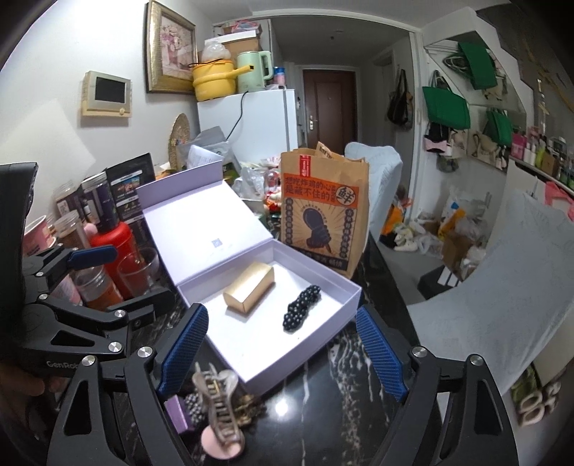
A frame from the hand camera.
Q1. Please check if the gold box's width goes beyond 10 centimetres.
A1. No

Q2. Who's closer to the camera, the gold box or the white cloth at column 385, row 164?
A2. The gold box

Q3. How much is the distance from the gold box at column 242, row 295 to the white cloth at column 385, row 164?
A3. 51.4 centimetres

